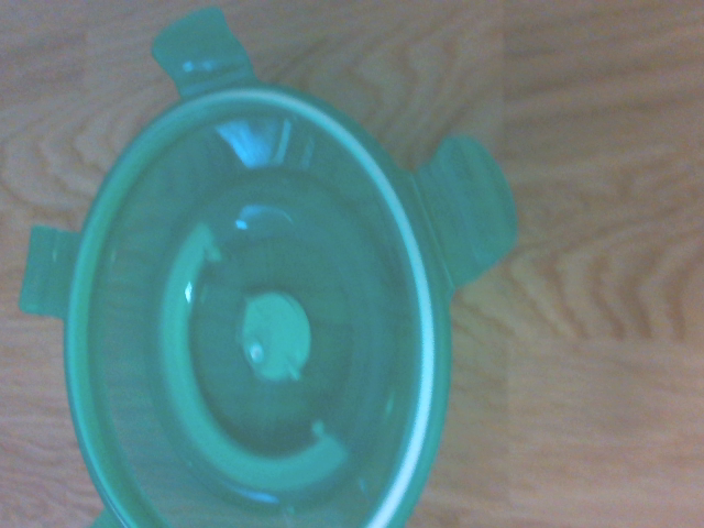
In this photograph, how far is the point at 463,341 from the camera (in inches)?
7.57

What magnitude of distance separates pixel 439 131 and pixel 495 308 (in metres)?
0.055

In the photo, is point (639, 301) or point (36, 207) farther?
point (36, 207)

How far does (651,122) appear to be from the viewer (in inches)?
6.73

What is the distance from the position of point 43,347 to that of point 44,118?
0.096 m

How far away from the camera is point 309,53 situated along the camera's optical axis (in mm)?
221

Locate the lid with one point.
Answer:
(257, 318)

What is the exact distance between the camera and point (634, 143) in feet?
0.567

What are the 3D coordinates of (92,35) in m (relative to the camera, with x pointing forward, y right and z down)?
(0.273, -0.106, -0.090)

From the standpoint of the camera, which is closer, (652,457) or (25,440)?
(652,457)

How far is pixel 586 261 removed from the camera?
0.177 m

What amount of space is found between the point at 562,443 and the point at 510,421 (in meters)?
0.014

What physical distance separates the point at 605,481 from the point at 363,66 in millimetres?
139

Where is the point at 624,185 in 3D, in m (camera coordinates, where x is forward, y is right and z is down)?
(0.173, 0.070, -0.019)

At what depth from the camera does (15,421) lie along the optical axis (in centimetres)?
28.2

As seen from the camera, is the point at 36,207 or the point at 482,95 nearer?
the point at 482,95

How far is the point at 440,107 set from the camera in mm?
198

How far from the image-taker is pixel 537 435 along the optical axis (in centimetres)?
18.2
